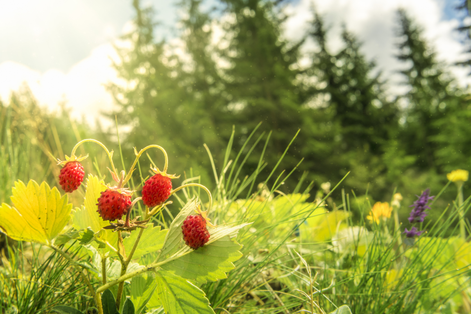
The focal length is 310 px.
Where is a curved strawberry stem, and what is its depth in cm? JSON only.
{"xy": [100, 144], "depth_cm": 12.2}
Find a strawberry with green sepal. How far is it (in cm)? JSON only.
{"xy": [114, 200], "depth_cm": 11.0}
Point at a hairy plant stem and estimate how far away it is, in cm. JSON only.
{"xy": [129, 256], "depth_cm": 11.4}
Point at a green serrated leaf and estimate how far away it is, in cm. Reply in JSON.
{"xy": [176, 234], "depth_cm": 12.6}
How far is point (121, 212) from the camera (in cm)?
11.0
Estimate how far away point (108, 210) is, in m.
0.109
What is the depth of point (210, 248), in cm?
12.5
